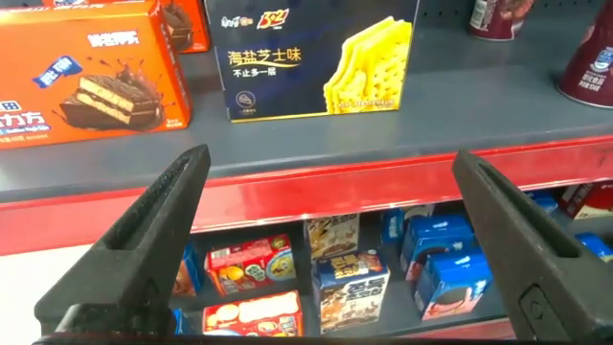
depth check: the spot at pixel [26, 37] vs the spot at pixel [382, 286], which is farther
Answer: The spot at pixel [382, 286].
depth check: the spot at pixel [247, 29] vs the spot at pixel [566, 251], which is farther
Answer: The spot at pixel [247, 29].
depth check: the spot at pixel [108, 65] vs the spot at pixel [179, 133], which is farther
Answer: The spot at pixel [179, 133].
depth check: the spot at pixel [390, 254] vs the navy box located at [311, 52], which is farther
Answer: The spot at pixel [390, 254].
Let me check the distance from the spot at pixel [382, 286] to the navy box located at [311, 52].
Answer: About 13.8 in.
